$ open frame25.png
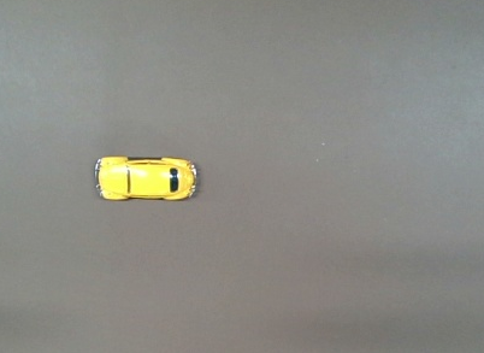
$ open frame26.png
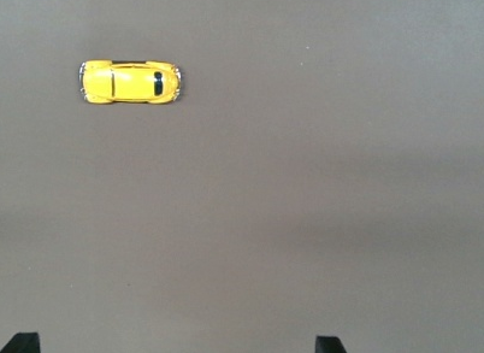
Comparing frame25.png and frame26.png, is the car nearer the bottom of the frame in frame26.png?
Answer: no
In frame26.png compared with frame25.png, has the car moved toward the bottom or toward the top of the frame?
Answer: toward the top
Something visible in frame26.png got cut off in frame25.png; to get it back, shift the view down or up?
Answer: down
